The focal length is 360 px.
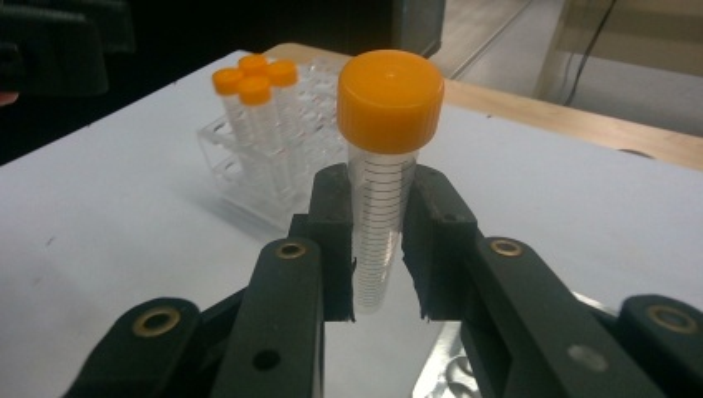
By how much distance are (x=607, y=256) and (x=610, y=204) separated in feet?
0.196

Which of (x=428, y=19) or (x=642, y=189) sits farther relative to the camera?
(x=428, y=19)

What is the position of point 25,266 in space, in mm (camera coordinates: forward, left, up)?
(281, 256, -53)

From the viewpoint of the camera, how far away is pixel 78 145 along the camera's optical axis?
398 mm

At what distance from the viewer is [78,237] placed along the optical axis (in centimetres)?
30.0

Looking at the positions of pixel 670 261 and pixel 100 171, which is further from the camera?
pixel 100 171

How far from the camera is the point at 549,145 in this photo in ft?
1.194

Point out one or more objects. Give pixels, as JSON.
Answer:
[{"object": "clear tube", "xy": [378, 224]}]

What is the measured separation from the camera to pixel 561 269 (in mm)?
261

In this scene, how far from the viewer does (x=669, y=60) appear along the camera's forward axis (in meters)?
1.160

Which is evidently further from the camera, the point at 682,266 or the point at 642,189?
the point at 642,189

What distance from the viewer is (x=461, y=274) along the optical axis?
0.259 feet

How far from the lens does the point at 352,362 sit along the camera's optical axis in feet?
0.721

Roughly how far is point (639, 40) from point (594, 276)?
4.346 feet

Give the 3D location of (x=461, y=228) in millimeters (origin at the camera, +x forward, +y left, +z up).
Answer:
(76, -23, -6)

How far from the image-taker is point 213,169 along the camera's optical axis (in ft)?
0.997

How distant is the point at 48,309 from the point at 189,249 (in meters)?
0.099
